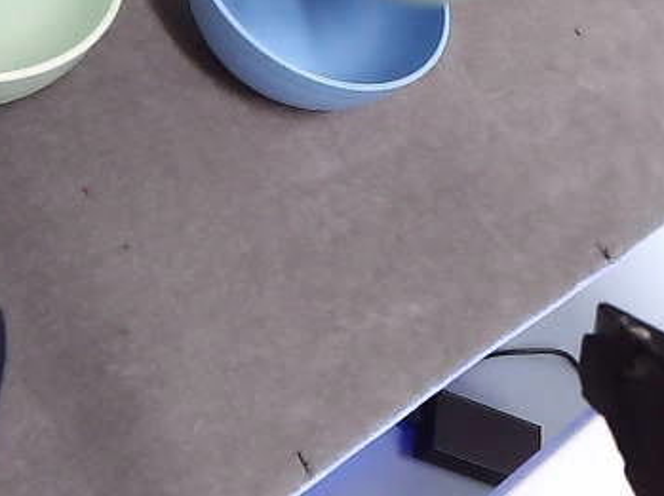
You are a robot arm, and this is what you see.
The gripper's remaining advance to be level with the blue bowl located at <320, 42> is 34.3 cm.
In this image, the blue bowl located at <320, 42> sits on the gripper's right.
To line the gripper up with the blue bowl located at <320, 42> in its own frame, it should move 1.1 cm to the right and 3.0 cm down.
